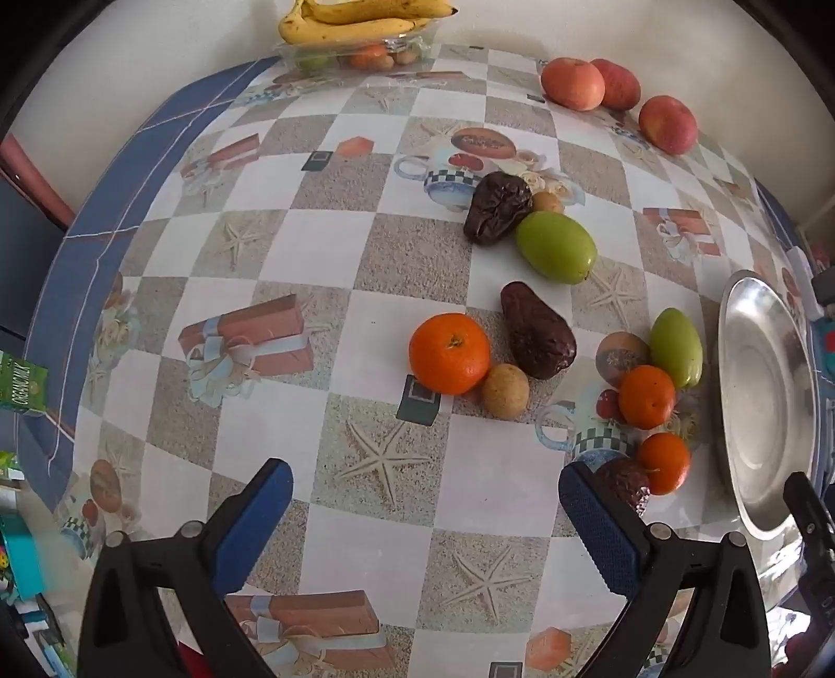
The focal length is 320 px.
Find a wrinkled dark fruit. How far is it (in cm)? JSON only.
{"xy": [543, 344], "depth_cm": 14.3}
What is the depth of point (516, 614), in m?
0.126
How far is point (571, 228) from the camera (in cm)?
15.4
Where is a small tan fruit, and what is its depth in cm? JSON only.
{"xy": [505, 389], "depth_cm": 14.2}
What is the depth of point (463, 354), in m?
0.138
